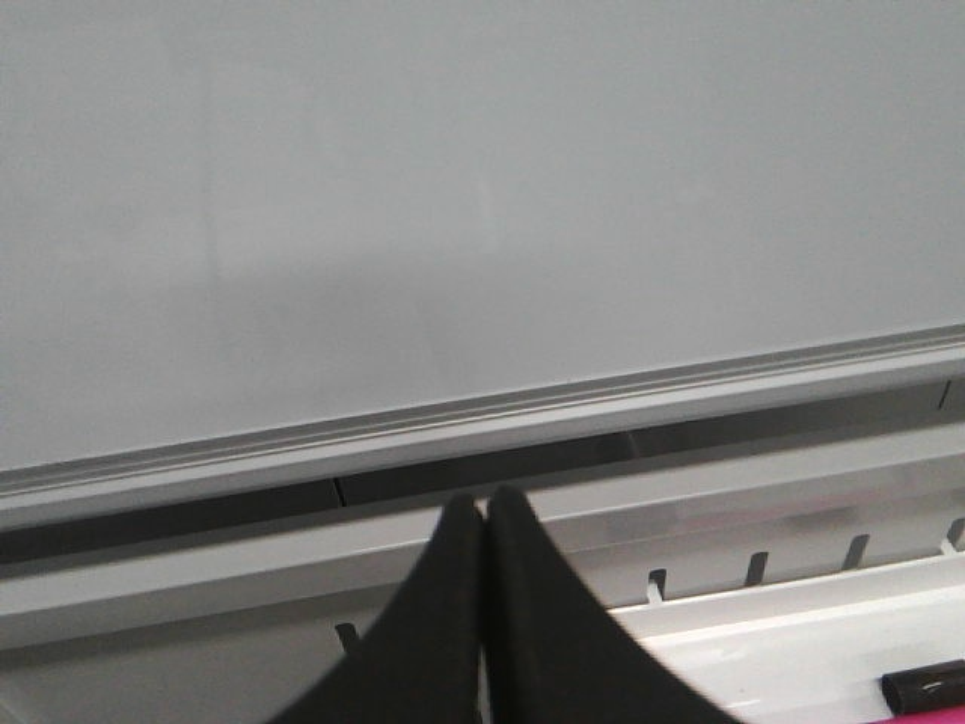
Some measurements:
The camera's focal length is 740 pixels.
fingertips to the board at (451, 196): left: 1cm; up: 4cm; forward: 11cm
